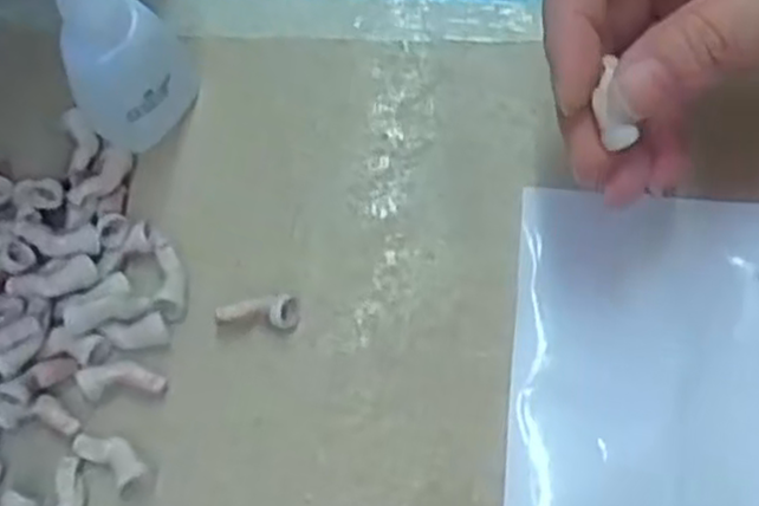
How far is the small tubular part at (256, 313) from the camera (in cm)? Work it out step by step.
Endpoints: (214, 312), (299, 312)
True span ≈ 2.4 cm
Span in pixels = 299 - 214 = 85 px
Focal length ≈ 880 px
Depth = focal length * true span / span in pixels = 880 * 2.4 / 85 = 24.8 cm
